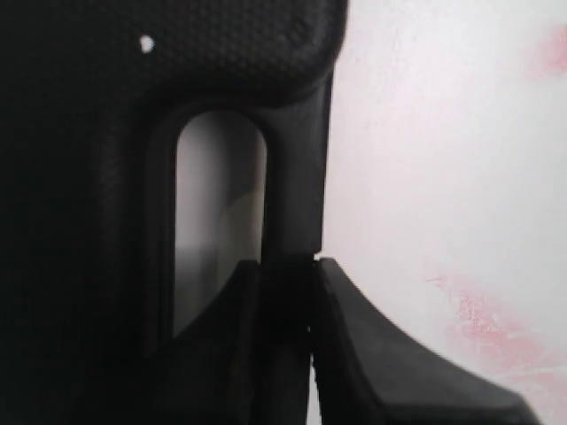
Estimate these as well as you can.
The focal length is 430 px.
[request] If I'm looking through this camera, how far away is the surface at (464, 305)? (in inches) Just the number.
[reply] 6.2
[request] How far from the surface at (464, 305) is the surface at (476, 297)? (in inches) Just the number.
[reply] 0.2
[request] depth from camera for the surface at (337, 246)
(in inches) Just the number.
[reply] 5.8
